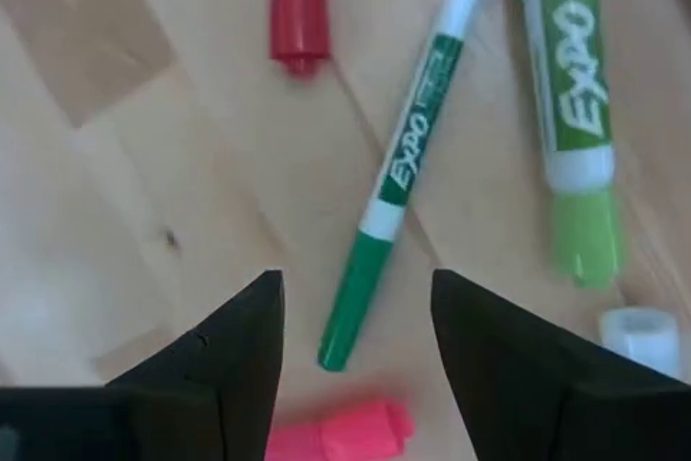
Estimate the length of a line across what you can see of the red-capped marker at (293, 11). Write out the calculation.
Physical size ≈ 1.6 cm
Endpoints: (270, 12), (328, 10)
Size in pixels = sqrt((328 - 270)^2 + (12 - 10)^2) = 58 px
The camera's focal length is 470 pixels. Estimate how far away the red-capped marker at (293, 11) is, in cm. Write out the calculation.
Distance from the camera = focal length * physical size / size in pixels = 470 * 1.6 / 58 = 13.0 cm
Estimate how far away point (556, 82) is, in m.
0.12
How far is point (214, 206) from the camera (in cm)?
15.3
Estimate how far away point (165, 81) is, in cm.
14.8
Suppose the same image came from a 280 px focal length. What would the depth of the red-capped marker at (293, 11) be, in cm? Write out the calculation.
Distance from the camera = focal length * physical size / size in pixels = 280 * 1.6 / 58 = 7.7 cm
